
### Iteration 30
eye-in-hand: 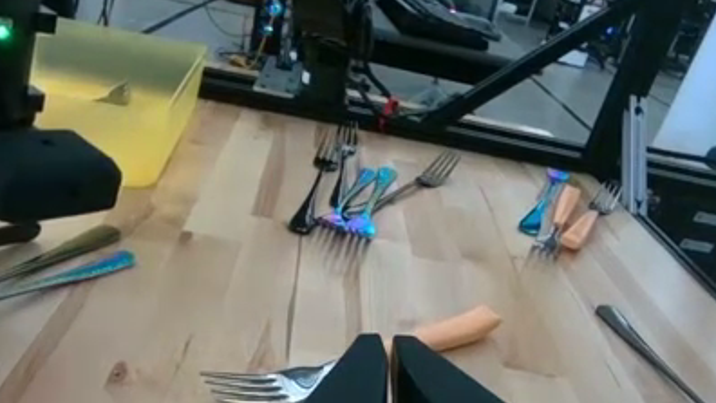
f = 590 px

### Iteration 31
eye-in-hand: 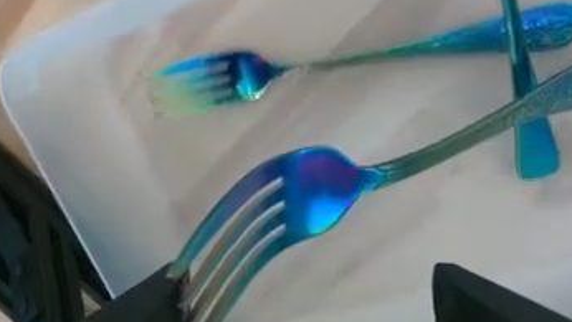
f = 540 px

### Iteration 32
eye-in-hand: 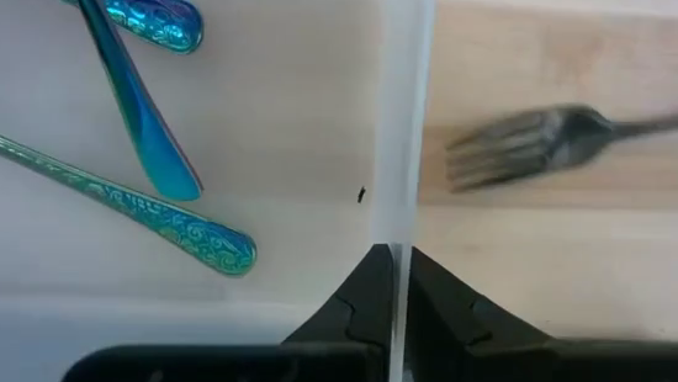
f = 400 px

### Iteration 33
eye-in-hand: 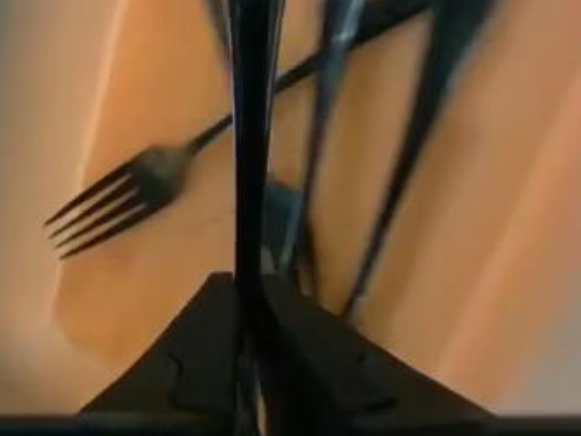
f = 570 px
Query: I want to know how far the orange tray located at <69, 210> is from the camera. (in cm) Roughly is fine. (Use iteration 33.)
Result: Roughly 24 cm
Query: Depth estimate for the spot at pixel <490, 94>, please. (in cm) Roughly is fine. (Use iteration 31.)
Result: Roughly 24 cm
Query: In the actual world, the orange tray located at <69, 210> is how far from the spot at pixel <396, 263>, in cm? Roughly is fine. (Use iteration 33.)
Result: Roughly 14 cm
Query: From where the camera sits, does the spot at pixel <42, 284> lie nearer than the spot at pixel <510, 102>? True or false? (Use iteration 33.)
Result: False
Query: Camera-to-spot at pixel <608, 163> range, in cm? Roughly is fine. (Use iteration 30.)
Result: Roughly 76 cm
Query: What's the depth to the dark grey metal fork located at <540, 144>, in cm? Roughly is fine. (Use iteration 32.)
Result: Roughly 16 cm
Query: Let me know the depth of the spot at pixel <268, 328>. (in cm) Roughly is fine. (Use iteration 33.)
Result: Roughly 9 cm
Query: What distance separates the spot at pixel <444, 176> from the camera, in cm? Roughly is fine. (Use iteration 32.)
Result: Roughly 16 cm
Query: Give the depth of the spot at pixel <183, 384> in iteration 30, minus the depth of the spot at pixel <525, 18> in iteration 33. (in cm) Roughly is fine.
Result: 10 cm
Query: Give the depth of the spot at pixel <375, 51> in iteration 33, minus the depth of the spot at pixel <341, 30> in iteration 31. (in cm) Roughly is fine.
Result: -4 cm
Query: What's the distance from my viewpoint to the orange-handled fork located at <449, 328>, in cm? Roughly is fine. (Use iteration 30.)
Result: Roughly 36 cm
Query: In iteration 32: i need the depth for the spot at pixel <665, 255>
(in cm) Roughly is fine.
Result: Roughly 17 cm
